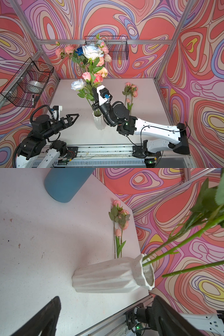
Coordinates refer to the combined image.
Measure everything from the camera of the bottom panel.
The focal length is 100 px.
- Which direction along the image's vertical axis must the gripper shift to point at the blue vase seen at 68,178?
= up
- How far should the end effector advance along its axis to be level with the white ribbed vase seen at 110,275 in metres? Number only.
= 0.110
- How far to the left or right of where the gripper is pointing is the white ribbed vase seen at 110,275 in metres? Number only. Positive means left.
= -0.008
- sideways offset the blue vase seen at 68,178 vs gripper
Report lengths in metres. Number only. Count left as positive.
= 0.112
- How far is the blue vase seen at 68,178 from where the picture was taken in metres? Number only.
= 0.294
